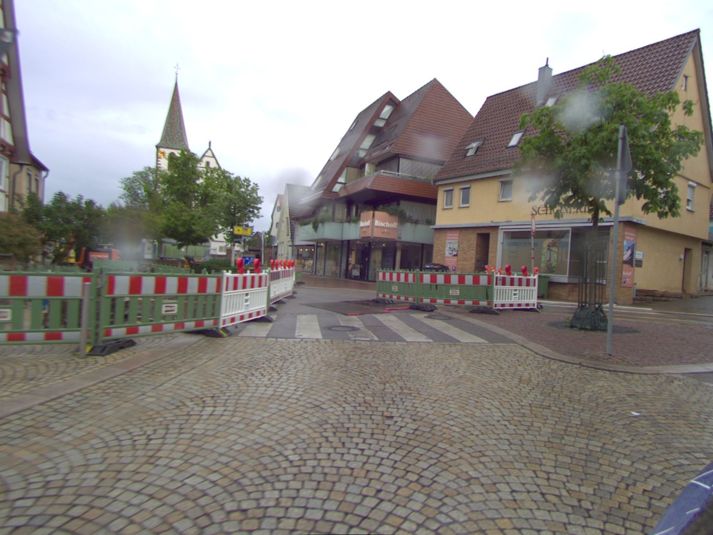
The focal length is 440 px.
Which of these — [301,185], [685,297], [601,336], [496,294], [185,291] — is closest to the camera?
[185,291]

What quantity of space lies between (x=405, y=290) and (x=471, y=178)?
538 inches

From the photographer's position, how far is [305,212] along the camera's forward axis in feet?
143

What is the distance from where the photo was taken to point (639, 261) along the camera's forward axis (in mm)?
18974

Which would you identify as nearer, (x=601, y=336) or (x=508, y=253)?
(x=601, y=336)

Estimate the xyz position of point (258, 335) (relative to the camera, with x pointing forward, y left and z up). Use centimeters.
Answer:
(779, 173, -116)

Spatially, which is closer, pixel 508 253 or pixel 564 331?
pixel 564 331

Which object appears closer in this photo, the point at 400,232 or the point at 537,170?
the point at 537,170

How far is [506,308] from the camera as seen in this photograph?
42.4 ft

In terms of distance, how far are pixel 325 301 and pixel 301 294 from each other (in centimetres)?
352

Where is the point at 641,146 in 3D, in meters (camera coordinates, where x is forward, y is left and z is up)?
(8.06, -5.15, 2.10)

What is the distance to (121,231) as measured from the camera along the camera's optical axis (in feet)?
128

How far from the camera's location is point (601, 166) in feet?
29.9

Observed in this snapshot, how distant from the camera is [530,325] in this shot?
31.8 ft

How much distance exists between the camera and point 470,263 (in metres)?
24.7

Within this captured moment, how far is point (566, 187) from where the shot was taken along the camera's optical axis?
1000cm

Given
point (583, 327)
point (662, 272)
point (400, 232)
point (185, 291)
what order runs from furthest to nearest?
point (400, 232)
point (662, 272)
point (583, 327)
point (185, 291)

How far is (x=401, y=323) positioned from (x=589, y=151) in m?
5.21

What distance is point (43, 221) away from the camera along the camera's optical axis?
15871 mm

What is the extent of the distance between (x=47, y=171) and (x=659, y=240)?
1248 inches

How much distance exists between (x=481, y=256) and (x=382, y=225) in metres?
7.00

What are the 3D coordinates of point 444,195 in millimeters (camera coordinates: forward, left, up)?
(26675, -5334, 4151)

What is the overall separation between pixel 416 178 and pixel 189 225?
16.6 meters
